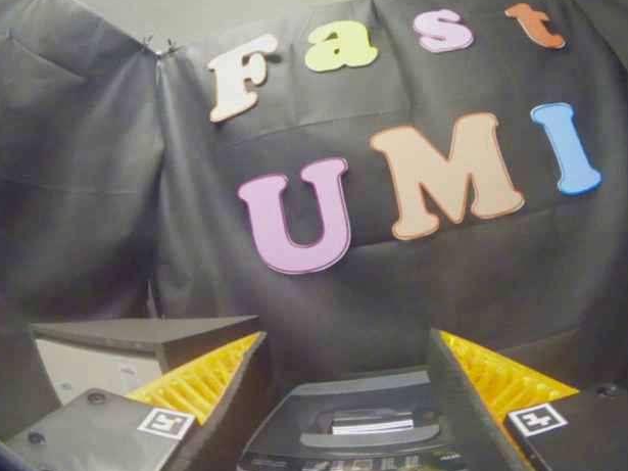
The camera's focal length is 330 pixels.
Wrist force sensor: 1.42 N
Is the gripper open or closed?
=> Open.
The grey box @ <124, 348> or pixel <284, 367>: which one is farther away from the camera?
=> Pixel <284, 367>.
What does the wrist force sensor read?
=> The wrist force sensor reads 1.42 N.
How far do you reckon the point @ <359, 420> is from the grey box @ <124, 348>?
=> 36.3cm.
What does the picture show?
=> A gripper with two dark and yellow fingers faces a dark device and a box in front of a black cloth backdrop with colourful letters spelling "Fast UMI".
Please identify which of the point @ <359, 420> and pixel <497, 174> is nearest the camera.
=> The point @ <359, 420>.
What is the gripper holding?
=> The gripper isn't holding anything.
